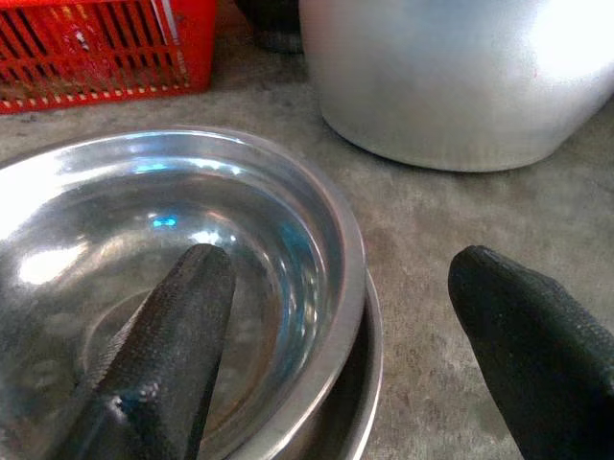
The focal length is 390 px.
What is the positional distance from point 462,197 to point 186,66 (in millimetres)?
238

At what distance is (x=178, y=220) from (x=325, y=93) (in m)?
0.130

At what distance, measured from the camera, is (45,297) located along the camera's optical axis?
0.498 feet

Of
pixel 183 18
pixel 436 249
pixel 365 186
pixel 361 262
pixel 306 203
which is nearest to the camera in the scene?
pixel 361 262

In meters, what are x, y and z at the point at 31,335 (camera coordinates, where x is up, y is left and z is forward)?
(-0.041, 0.103, 0.144)

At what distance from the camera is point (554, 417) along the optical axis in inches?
2.53

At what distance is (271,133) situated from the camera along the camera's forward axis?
0.282 metres

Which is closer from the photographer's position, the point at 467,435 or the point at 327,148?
the point at 467,435

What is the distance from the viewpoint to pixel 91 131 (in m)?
0.290

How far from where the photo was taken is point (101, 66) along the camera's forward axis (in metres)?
0.305

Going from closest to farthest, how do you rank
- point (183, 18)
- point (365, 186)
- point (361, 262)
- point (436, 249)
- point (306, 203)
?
1. point (361, 262)
2. point (306, 203)
3. point (436, 249)
4. point (365, 186)
5. point (183, 18)

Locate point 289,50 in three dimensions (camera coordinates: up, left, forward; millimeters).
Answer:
(176, 19, 393)

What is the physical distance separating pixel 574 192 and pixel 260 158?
191 millimetres

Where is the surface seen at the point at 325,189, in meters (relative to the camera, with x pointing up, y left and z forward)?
(0.013, -0.007, 0.144)

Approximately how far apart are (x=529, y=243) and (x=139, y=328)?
195 mm

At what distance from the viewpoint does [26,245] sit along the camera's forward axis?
149 millimetres

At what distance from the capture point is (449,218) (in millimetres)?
213

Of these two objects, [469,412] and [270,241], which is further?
[270,241]

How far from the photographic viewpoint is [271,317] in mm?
155

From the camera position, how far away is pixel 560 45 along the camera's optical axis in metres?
0.168

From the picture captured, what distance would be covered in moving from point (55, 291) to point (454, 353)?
0.161 m

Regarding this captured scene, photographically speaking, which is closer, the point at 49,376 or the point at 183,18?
the point at 49,376

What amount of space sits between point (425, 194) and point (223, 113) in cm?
17.1
